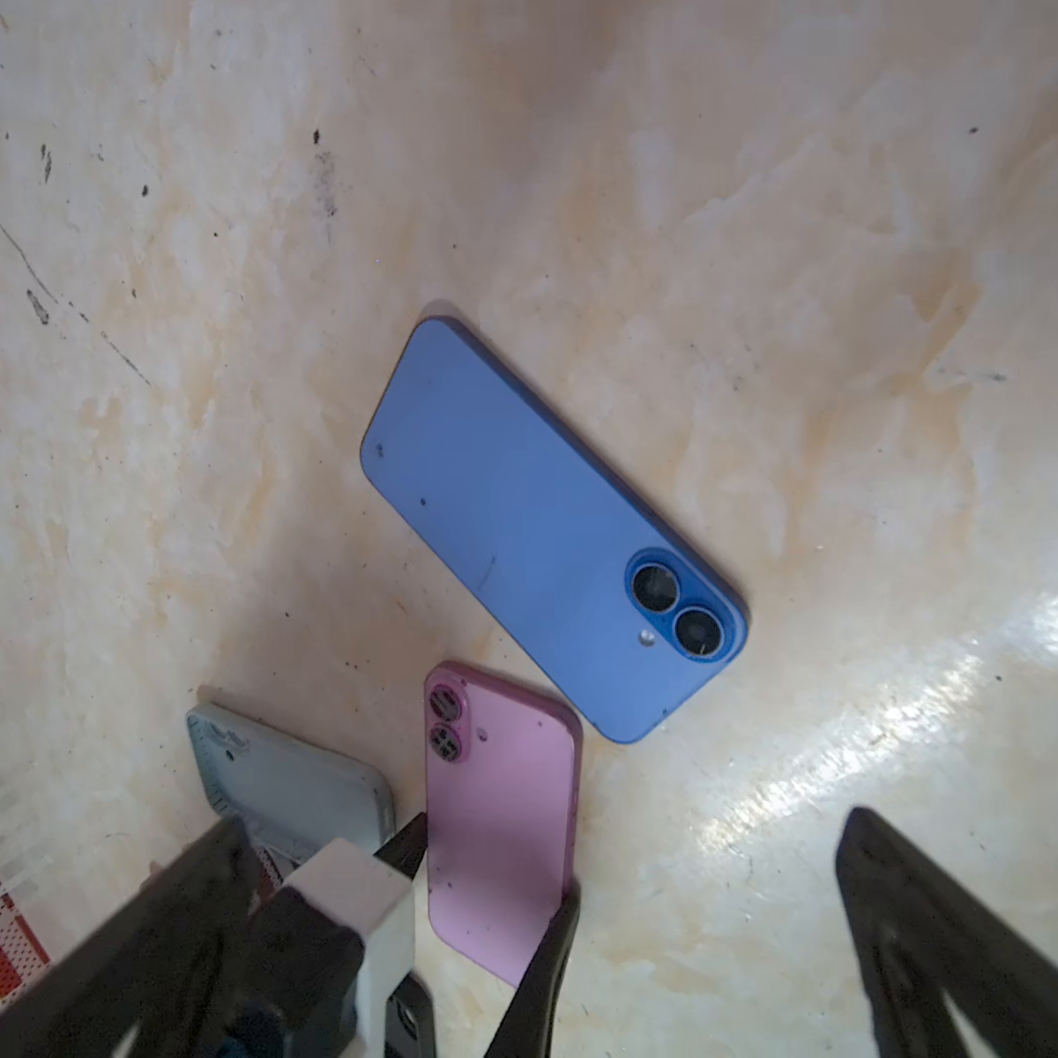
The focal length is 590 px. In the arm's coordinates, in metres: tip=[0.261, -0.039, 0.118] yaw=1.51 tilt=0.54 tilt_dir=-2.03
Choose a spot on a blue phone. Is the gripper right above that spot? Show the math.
Blue phone: pixel (624, 614)
Where the gripper would land: (692, 615)
Gap right in the picture: about -0.023 m
Gap up in the picture: about -0.006 m
Picture right, in the arm's axes = (cos(yaw), sin(yaw)) = (cos(1.51), sin(1.51)) = (0.061, 0.998)
Picture up, in the arm's axes = (-sin(yaw), cos(yaw)) = (-0.998, 0.061)
Move = gap right * picture right + gap up * picture up = -0.023 * (0.061, 0.998) + (-0.006) * (-0.998, 0.061) = (0.005, -0.023) m
Target = tip + move = (0.261, -0.039) + (0.005, -0.023) = (0.266, -0.062) m
Distance to move = sqrt(0.005^2 + (-0.023)^2) = 0.024 m
Lined up (within 0.02 m)? 0.024 >= 0.02, so no
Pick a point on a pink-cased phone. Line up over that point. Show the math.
Pink-cased phone: pixel (501, 733)
Where the gripper would land: (692, 615)
Gap right in the picture: about -0.072 m
Gap up in the picture: about -0.066 m
Picture right, in the arm's axes = (cos(yaw), sin(yaw)) = (cos(1.51), sin(1.51)) = (0.061, 0.998)
Picture up, in the arm's axes = (-sin(yaw), cos(yaw)) = (-0.998, 0.061)
Move = gap right * picture right + gap up * picture up = -0.072 * (0.061, 0.998) + (-0.066) * (-0.998, 0.061) = (0.061, -0.076) m
Target = tip + move = (0.261, -0.039) + (0.061, -0.076) = (0.322, -0.115) m
Distance to move = sqrt(0.061^2 + (-0.076)^2) = 0.097 m
Lined up before the move (within 0.02 m)? 0.097 >= 0.02, so no
